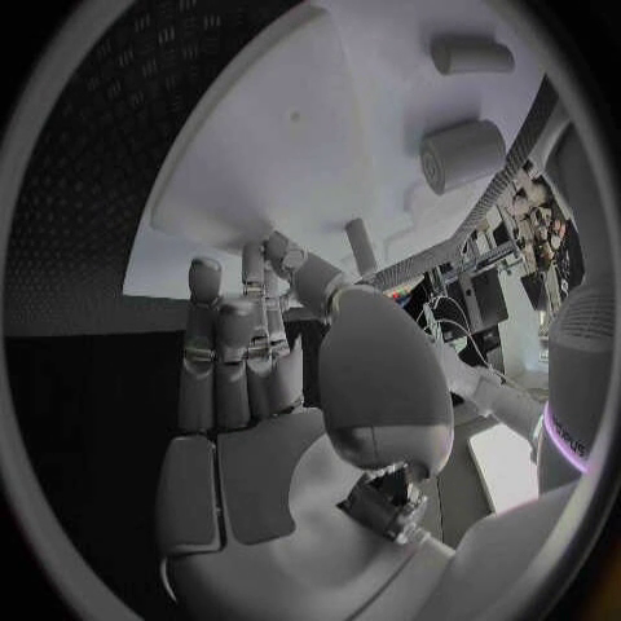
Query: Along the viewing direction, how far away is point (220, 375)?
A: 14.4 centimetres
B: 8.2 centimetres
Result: B
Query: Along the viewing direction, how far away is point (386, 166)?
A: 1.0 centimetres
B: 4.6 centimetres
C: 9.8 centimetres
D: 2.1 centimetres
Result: C
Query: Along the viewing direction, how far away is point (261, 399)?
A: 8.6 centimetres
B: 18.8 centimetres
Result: A
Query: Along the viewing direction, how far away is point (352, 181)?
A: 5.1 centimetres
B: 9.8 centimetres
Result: B
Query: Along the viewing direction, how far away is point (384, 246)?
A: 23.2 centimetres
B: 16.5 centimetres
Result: A
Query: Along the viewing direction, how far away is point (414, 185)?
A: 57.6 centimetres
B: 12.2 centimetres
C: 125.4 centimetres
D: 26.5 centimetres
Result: B
